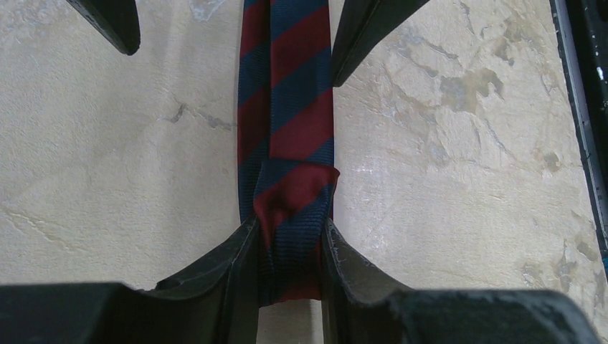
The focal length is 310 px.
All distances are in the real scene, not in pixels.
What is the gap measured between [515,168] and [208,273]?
0.20 metres

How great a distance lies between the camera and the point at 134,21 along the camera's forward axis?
12.4 centimetres

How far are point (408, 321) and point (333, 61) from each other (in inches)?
4.41

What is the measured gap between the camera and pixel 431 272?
0.17 meters

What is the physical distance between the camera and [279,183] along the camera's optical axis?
141 millimetres

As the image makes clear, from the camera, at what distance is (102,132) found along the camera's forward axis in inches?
6.31

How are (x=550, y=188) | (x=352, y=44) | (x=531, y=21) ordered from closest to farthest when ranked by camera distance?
(x=352, y=44)
(x=550, y=188)
(x=531, y=21)

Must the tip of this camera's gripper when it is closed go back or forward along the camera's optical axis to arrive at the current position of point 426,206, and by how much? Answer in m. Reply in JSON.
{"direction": "forward", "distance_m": 0.031}

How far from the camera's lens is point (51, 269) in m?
0.14

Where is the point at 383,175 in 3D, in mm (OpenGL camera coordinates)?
(44, -1, -179)

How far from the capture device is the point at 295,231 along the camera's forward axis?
0.417ft

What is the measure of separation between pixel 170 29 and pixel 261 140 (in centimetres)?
8.9

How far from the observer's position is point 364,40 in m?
0.11

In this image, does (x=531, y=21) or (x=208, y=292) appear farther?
(x=531, y=21)

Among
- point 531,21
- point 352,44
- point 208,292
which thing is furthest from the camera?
point 531,21

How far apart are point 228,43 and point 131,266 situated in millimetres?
133

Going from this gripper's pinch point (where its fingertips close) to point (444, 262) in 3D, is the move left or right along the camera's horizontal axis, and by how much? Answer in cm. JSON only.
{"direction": "right", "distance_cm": 8.4}

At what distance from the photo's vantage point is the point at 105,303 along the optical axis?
0.108 ft

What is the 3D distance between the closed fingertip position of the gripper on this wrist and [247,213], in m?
0.02

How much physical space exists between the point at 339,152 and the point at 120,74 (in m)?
0.13

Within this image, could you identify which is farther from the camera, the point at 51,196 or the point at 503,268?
the point at 503,268

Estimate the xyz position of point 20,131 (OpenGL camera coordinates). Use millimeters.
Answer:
(-145, 21, -154)

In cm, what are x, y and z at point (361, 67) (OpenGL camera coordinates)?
(3.4, 6.6, -19.4)

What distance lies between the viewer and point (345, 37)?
110 millimetres

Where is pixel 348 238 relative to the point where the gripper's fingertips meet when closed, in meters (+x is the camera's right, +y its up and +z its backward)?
(0.029, -0.011, -0.019)

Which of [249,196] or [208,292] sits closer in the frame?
[208,292]

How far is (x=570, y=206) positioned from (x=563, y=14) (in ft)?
0.49
